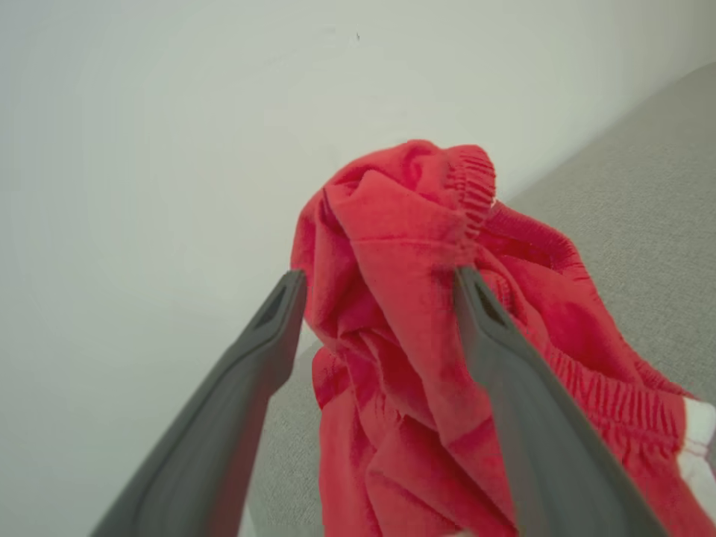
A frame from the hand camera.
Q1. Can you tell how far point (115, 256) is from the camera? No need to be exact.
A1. about 31 centimeters

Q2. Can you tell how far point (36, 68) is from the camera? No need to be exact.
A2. about 24 centimeters

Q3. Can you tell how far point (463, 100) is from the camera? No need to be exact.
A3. about 42 centimeters

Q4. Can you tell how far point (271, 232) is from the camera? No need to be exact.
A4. about 37 centimeters

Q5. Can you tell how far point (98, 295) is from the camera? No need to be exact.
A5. about 32 centimeters

